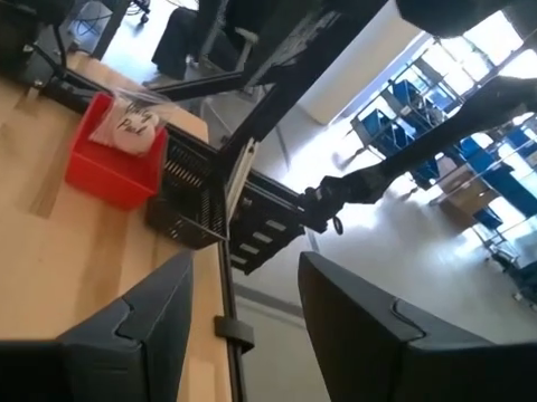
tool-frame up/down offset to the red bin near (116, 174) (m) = down: 0.056
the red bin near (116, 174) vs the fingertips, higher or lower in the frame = higher
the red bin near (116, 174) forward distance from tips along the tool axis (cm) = 31.2
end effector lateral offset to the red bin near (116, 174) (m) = left: 0.131
